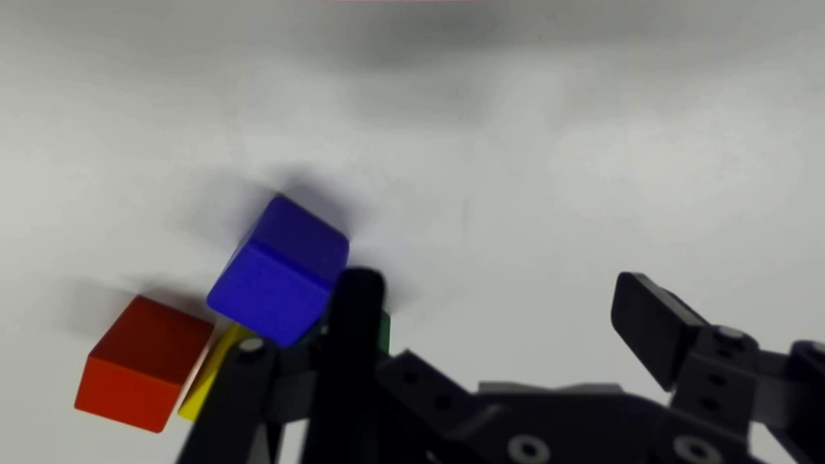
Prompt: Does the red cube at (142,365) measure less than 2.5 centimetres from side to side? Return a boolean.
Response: false

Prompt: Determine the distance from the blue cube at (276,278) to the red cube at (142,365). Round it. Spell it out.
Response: eleven centimetres

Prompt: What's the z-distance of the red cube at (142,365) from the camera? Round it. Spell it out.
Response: twenty-four centimetres

